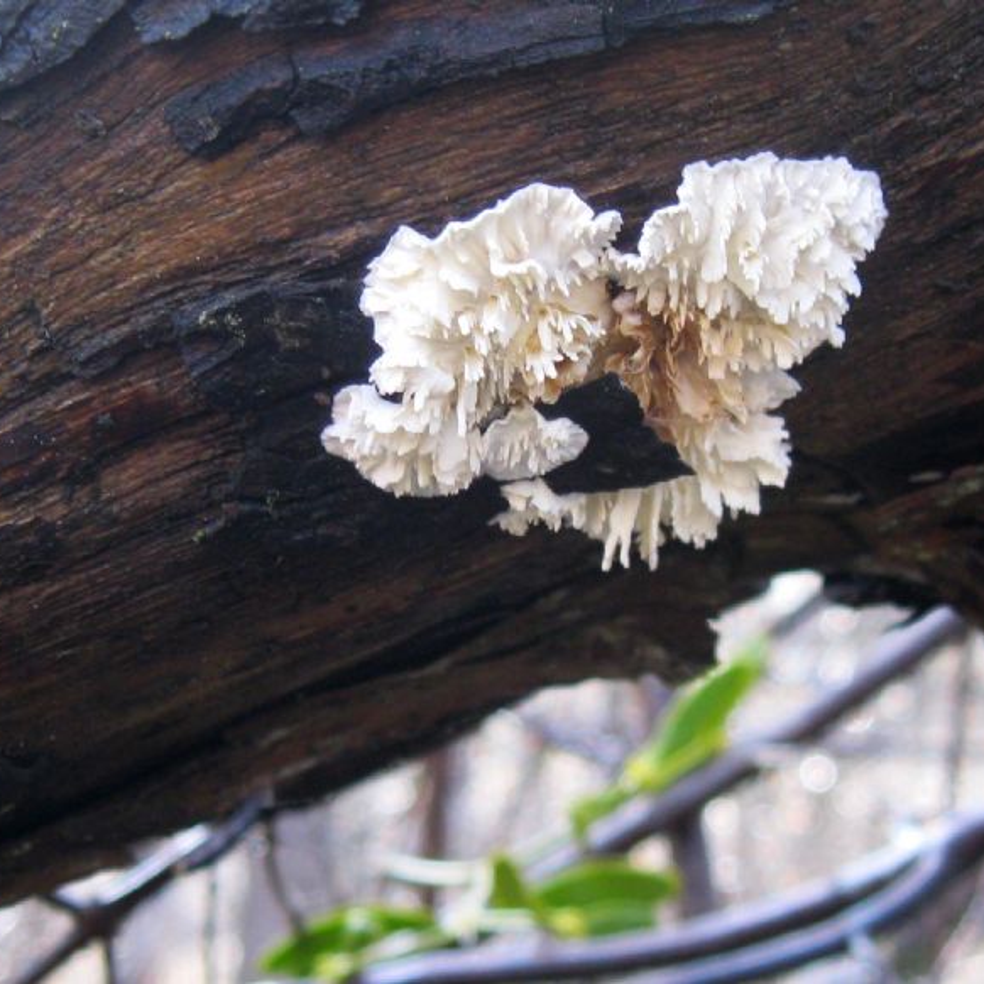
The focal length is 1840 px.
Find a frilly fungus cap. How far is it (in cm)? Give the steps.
Pixel: (574, 330)
Edges: (323, 438), (874, 240)
Apparent size = √((874 − 323)² + (438 − 240)²) = 585 px
Real size ≈ 6.3 cm
Distance from the camera = focal length × real size ÷ apparent size = 1840 × 6.3 ÷ 585 = 19.8 cm
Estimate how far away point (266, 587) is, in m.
0.22
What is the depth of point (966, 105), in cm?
20.3
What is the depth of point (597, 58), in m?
0.20
